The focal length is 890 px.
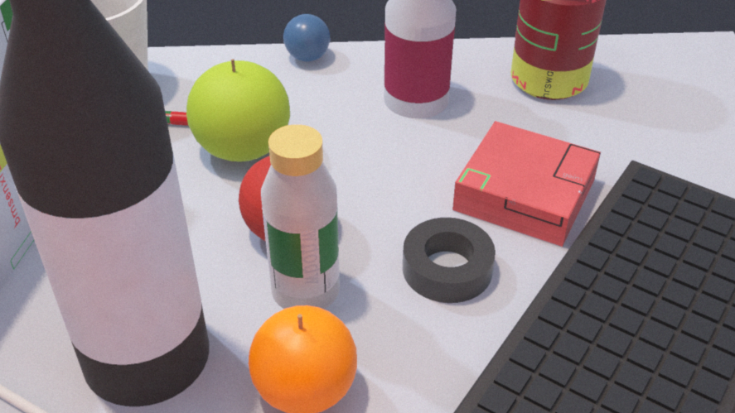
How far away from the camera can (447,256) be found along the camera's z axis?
23.52 inches

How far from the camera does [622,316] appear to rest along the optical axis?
0.54m

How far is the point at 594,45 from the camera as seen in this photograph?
0.70m

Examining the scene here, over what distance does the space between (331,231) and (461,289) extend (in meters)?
0.10

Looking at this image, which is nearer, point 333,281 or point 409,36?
point 333,281

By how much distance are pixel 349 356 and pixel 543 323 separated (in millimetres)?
126

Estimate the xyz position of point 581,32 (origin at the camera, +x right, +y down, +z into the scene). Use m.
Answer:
(0.164, -0.133, 0.679)

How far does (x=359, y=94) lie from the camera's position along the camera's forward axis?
73.2 cm

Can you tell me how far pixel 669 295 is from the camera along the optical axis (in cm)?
55.0

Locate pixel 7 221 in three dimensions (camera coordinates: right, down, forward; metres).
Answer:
(-0.232, 0.010, 0.570)

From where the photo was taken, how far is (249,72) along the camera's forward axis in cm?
63.5

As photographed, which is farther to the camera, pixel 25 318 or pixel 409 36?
pixel 409 36

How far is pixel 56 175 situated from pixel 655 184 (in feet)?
1.36

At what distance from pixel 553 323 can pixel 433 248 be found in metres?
0.10

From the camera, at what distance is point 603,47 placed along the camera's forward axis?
78.5cm

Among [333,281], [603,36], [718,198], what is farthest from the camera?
[603,36]

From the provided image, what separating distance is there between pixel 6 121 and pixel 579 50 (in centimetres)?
45.1

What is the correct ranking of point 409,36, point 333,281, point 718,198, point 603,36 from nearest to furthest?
point 333,281
point 718,198
point 409,36
point 603,36

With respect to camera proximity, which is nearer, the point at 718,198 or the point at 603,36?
the point at 718,198

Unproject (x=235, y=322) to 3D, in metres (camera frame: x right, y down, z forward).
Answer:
(-0.082, 0.073, 0.555)

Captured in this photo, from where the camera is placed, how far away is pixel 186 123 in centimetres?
69.6

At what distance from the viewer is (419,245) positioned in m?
0.58

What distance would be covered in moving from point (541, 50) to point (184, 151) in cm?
28.7
